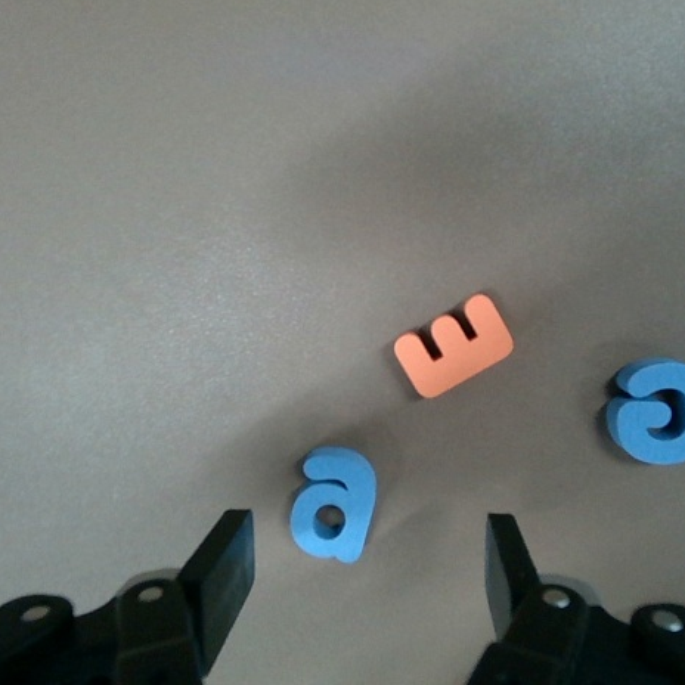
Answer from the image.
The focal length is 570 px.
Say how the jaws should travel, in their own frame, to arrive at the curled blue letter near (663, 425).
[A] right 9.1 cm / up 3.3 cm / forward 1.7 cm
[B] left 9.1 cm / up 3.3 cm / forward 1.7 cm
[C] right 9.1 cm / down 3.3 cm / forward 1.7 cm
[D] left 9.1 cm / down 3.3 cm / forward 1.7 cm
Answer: A
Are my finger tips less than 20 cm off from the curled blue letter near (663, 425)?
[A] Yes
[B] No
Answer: A
